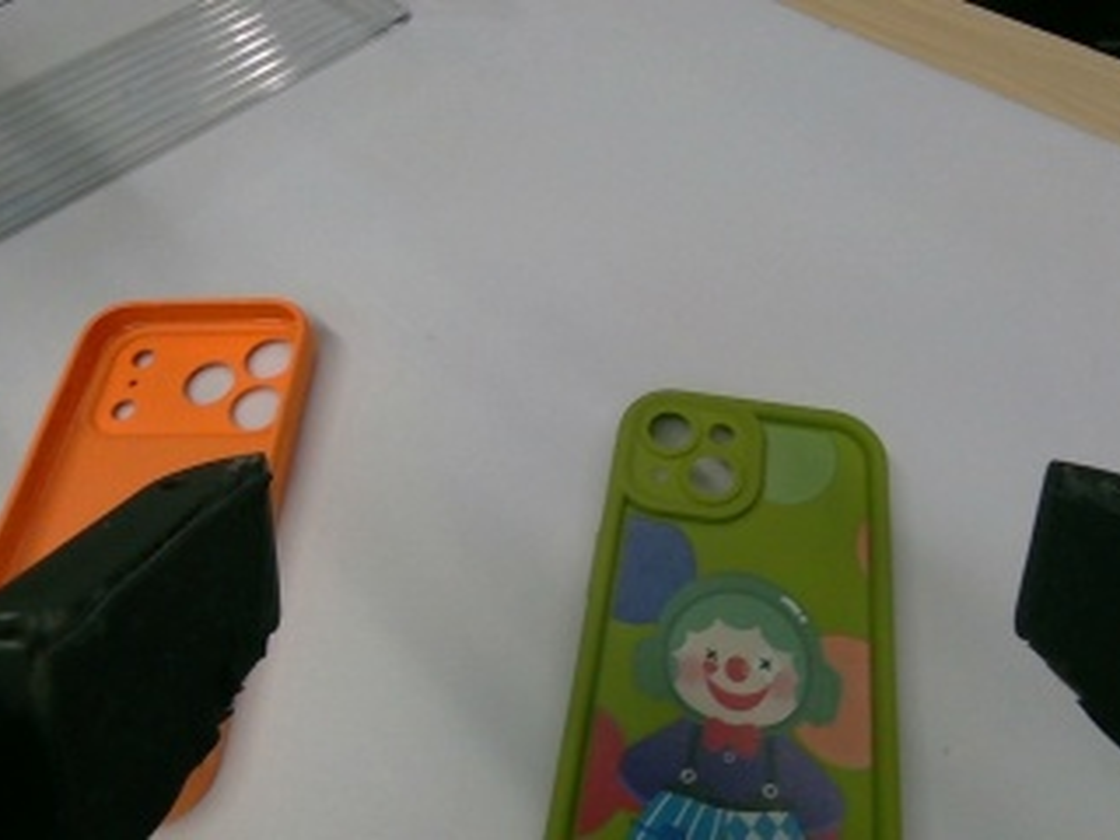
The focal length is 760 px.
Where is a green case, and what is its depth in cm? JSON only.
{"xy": [726, 743], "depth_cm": 17.2}
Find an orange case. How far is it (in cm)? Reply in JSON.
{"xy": [176, 379], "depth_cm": 24.6}
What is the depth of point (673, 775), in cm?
16.9
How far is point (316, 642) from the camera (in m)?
0.200
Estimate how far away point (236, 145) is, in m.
0.317
